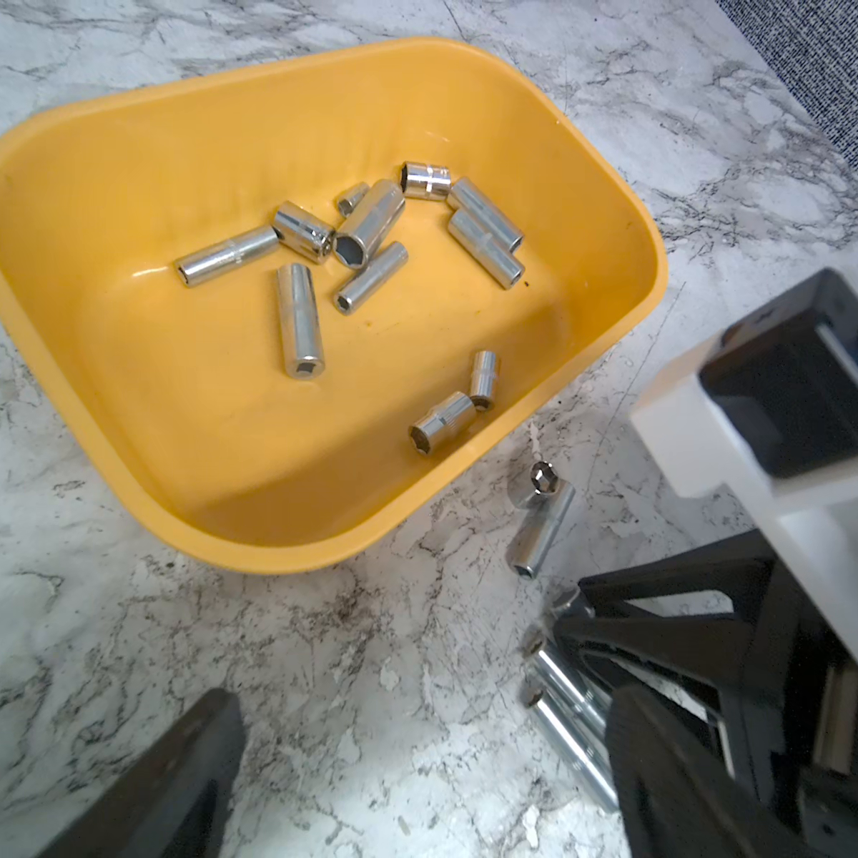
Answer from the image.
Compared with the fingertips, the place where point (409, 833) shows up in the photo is lower.
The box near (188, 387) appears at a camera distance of 0.19 m.
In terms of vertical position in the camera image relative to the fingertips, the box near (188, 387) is further up.
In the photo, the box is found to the left of the gripper.
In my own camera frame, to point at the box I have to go up.
